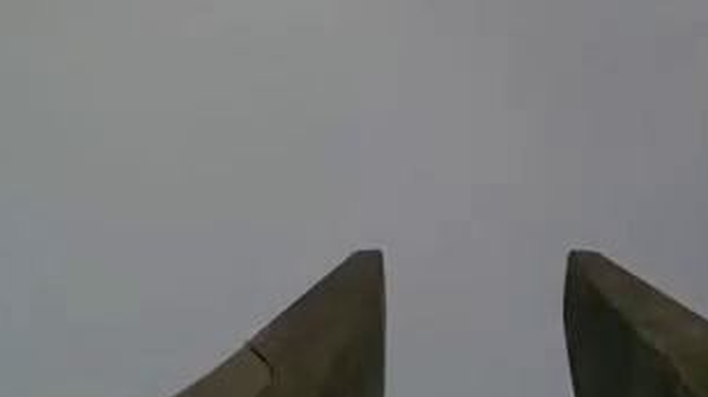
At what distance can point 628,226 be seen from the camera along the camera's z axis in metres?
0.243

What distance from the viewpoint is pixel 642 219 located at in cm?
24.4

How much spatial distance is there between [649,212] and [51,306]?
195 mm

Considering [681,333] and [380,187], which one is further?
[380,187]

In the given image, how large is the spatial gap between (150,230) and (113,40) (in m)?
0.096

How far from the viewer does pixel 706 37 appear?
291 mm

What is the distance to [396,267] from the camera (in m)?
0.239

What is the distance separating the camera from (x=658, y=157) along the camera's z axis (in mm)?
258

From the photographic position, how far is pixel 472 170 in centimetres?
25.8

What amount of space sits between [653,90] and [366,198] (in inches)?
4.73

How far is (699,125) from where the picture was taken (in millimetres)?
266

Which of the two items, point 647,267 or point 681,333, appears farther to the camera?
point 647,267

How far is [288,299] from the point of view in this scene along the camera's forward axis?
0.770 feet

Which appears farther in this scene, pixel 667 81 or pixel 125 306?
pixel 667 81

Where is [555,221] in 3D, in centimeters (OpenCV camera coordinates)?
(6.8, 0.8, 24.5)

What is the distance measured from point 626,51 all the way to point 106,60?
20.6 centimetres

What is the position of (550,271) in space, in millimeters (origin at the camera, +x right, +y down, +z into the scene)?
(63, 23, 235)

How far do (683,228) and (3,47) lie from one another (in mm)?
268

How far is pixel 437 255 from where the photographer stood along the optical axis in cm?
24.0

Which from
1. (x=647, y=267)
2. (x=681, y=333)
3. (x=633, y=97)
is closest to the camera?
(x=681, y=333)

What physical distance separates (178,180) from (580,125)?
146mm

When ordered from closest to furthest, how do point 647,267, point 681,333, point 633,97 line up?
point 681,333 < point 647,267 < point 633,97

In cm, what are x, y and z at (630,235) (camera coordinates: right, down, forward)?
(9.2, 1.2, 24.1)
